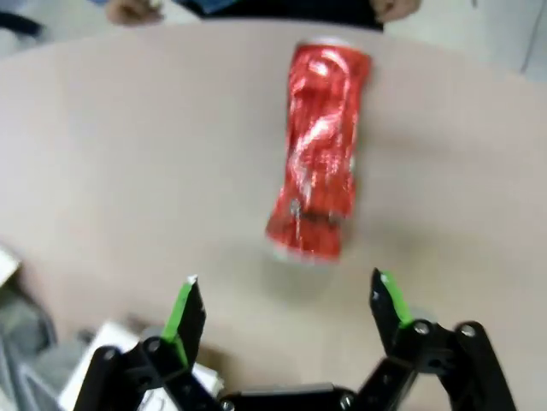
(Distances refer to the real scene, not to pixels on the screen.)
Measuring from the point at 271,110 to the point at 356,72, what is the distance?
77mm

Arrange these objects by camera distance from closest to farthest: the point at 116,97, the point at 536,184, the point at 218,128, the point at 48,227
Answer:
1. the point at 536,184
2. the point at 218,128
3. the point at 116,97
4. the point at 48,227

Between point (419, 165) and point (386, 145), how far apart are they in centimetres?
2.5

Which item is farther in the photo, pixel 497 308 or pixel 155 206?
pixel 155 206

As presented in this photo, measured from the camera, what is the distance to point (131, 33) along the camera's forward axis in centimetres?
25.6

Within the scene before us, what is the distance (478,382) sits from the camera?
0.068 metres

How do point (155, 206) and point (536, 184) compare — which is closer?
point (536, 184)

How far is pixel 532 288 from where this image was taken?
0.166 metres

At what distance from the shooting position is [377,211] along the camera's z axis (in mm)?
201

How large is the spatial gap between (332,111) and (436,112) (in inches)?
3.13

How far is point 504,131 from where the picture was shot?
167 mm

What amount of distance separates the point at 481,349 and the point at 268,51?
22.5 centimetres

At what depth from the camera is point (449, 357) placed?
0.283 feet

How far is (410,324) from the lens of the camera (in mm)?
99

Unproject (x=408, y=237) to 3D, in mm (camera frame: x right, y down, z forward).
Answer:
(90, 18, 195)

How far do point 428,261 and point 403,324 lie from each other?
10.8cm

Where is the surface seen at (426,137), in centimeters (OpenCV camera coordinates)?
(10.1, -4.8, 18.6)

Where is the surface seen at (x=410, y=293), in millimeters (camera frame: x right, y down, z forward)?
(94, 57, 197)

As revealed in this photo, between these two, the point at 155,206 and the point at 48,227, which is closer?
the point at 155,206

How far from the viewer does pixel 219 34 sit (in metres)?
0.227

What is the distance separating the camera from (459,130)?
179 mm

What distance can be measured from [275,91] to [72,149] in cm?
23.7

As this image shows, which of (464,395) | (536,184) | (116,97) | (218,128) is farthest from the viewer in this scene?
(116,97)
